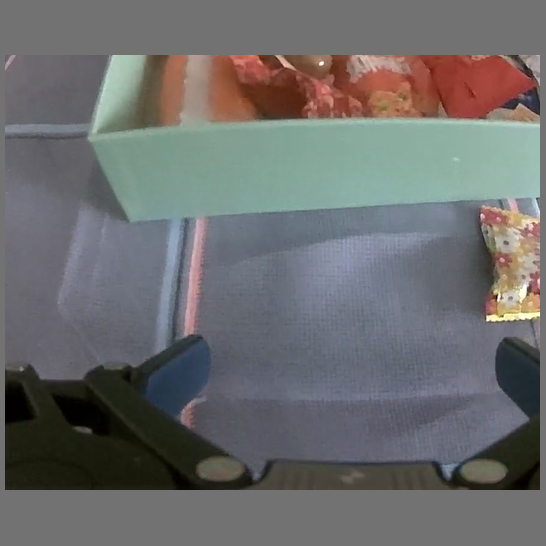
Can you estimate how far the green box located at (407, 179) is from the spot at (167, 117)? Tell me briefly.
Estimated: 11.3 cm.
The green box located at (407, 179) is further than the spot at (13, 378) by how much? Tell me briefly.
Approximately 9.7 cm.
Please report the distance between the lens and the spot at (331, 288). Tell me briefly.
About 18.4 cm.
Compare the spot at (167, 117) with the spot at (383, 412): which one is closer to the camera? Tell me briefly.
That's the spot at (383, 412).
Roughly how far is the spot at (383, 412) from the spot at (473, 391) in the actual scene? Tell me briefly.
The distance is about 3.9 cm.
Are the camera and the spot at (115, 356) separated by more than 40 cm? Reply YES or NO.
NO.
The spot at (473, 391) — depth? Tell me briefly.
16.4 cm from the camera.
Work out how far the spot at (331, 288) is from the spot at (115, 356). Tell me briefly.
Approximately 9.3 cm.
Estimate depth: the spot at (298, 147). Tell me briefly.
I'd estimate 16.1 cm.
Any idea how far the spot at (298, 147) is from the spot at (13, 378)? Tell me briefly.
Roughly 12.3 cm in a straight line.
